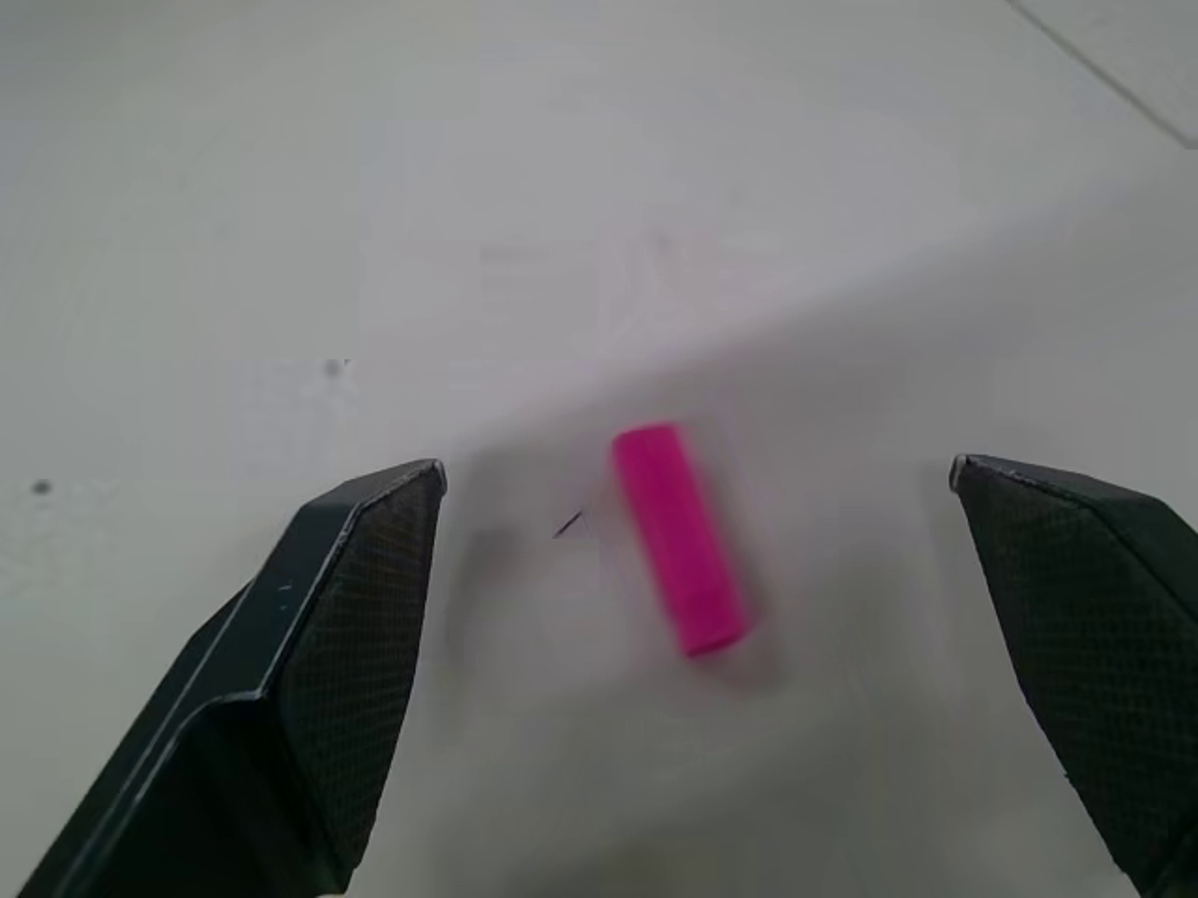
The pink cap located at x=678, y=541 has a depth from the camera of 4.3 inches.
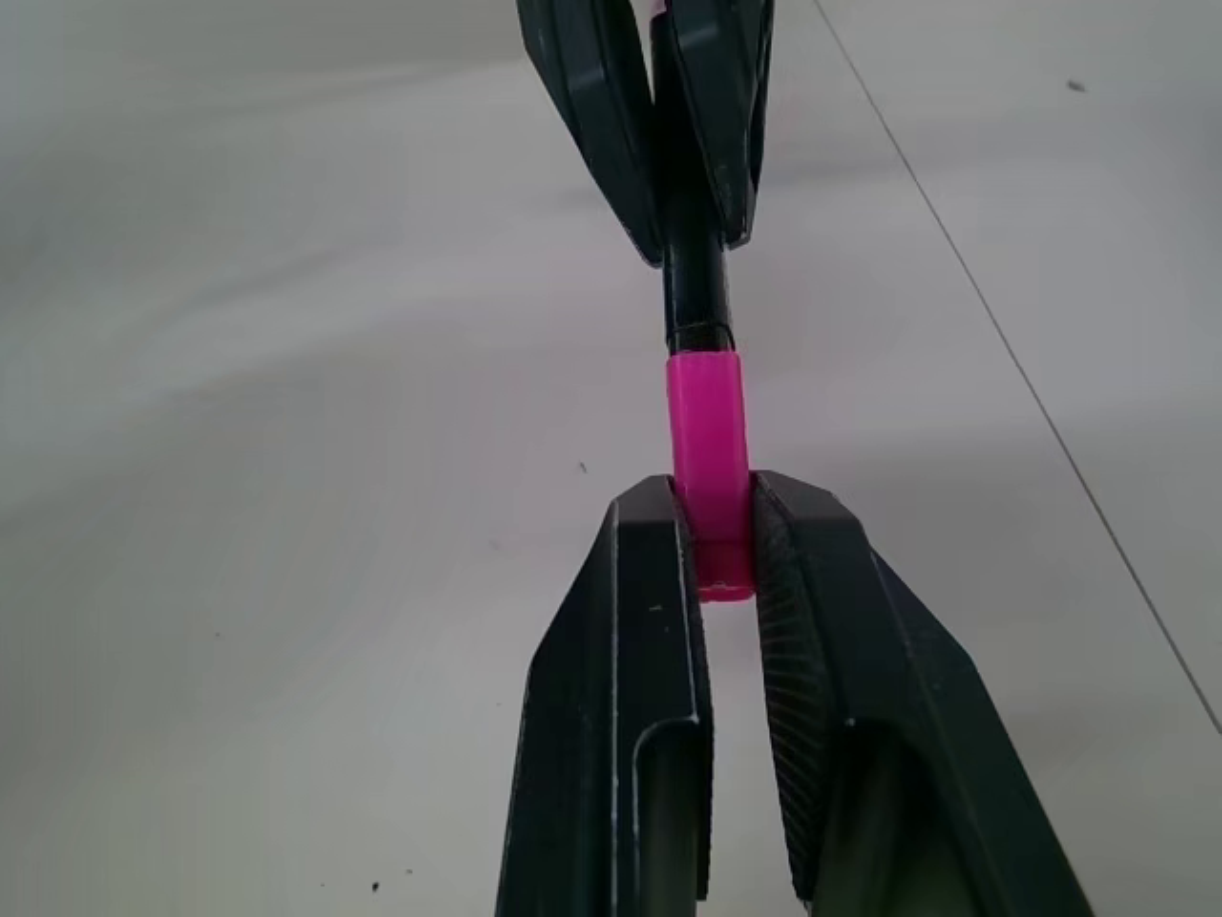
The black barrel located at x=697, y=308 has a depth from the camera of 4.2 inches.
